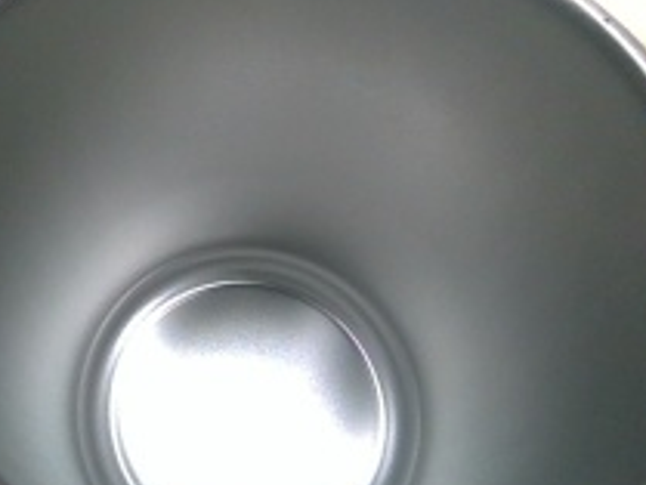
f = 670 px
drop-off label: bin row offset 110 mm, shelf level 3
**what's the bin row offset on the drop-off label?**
the bin row offset is 110 mm.

**I want to know how far the steel cup at (298,257) is from the camera.**
121 millimeters.

**How far off is the spot at (221,285) from whoever took this picture?**
125 millimeters.

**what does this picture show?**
it's a close-up looking into a round, grey metallic container with a shiny circular base that's catching bright light.

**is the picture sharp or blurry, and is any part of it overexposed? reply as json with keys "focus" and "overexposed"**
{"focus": "blurry", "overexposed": true}

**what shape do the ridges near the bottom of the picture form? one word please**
circle

**please estimate depth for the spot at (301,384)**
117 millimeters.

**Guess how far the spot at (536,208) is from the lens.**
93 millimeters.

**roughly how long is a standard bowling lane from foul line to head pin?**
about 60 feet (18 m)

